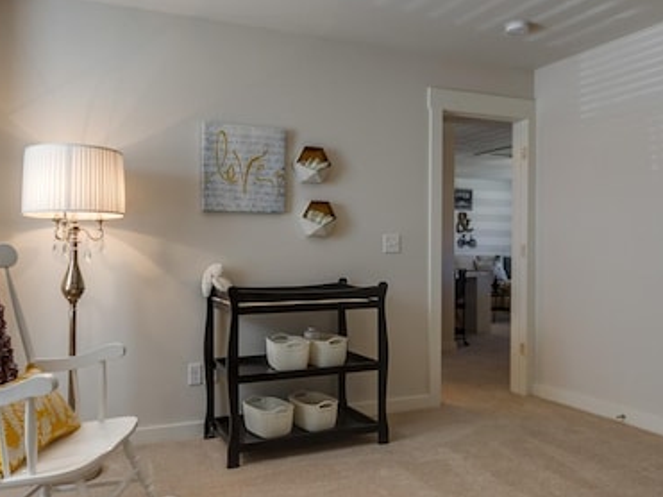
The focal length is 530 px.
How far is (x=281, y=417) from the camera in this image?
8.50 feet

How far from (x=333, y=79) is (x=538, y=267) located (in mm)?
1963

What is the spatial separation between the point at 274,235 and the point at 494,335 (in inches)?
175

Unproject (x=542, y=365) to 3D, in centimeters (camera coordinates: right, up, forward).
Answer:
(146, -82, 384)

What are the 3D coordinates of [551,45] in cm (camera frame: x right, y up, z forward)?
(134, 125, 340)

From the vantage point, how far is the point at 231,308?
248 cm

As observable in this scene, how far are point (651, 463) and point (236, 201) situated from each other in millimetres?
2435

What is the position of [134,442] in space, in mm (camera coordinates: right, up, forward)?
(-1030, -1013, 2651)

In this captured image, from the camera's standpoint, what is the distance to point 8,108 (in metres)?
2.39

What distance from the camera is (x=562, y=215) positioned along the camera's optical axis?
12.2ft

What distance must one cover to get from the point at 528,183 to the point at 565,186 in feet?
0.84

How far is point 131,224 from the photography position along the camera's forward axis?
2650 millimetres

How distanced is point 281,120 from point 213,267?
37.7 inches

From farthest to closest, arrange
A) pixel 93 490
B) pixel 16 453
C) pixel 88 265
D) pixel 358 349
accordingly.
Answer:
pixel 358 349 → pixel 88 265 → pixel 93 490 → pixel 16 453

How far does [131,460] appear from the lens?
1843 mm

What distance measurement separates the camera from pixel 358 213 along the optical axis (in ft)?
10.8

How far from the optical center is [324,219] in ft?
10.1

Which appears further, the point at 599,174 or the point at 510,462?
the point at 599,174

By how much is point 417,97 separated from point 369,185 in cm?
68

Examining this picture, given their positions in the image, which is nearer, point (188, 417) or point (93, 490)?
point (93, 490)

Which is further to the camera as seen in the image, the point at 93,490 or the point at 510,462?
the point at 510,462

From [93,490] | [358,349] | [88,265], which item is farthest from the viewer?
[358,349]

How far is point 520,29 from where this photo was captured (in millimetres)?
3057
